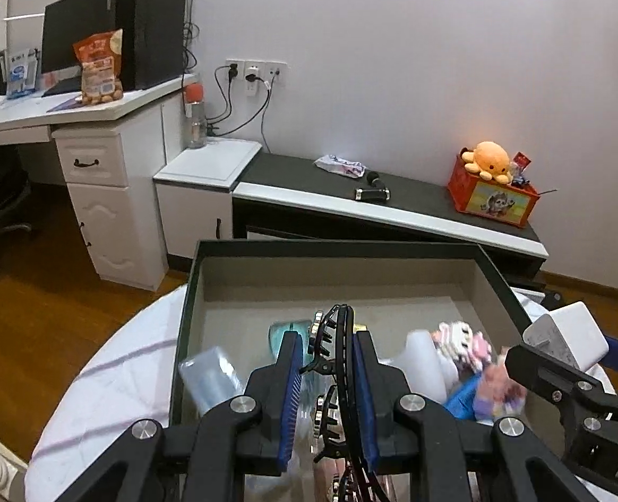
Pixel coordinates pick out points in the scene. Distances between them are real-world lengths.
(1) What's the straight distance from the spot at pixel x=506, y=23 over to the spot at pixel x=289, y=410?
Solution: 1390 millimetres
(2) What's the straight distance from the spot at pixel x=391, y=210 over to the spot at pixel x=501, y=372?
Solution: 907 millimetres
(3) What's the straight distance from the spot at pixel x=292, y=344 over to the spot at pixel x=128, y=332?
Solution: 211 millimetres
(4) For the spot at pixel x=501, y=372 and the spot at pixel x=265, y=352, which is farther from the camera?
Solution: the spot at pixel x=265, y=352
